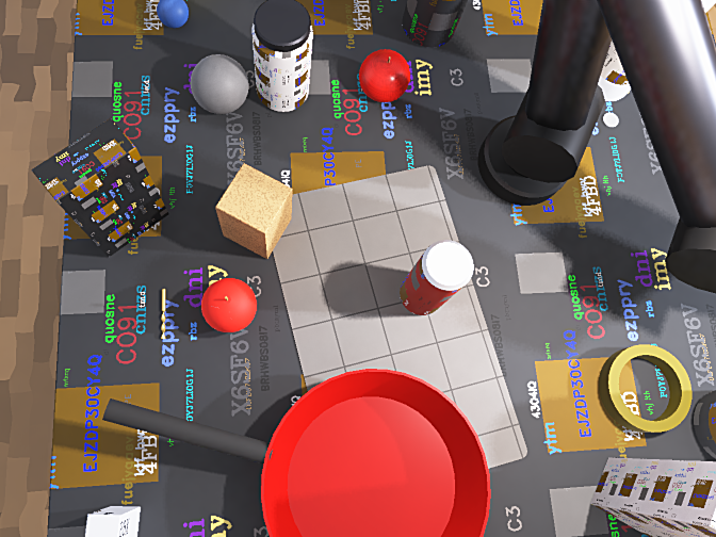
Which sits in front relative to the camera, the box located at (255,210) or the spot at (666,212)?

box located at (255,210)

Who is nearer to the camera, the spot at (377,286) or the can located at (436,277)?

can located at (436,277)

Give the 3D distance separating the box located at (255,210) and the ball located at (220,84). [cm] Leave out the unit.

17.8

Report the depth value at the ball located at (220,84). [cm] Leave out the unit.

73.1

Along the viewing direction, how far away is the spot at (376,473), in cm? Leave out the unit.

69.0

